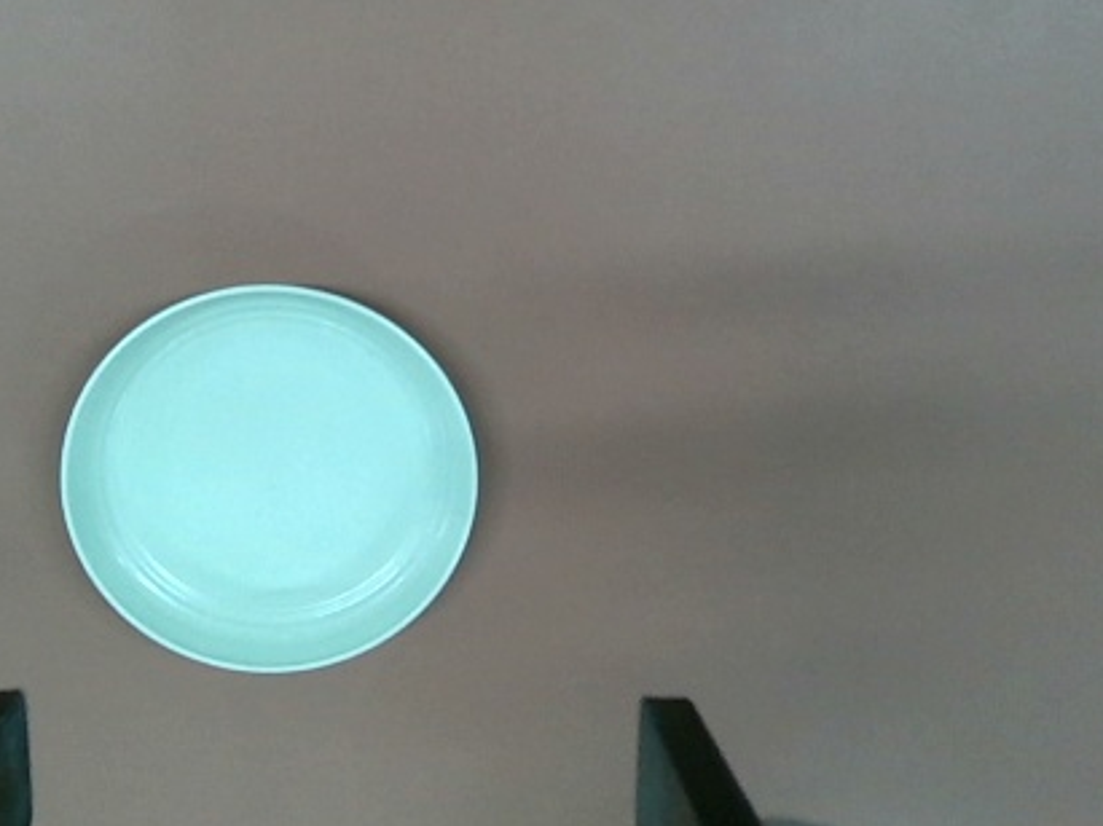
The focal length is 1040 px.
Between the brown table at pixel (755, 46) and the green plate at pixel (272, 481), how far is it (inches)?
Answer:
Roughly 12.3 inches.
How wide is the green plate from the gripper's point of view (inches)?
Answer:
Roughly 7.9 inches.
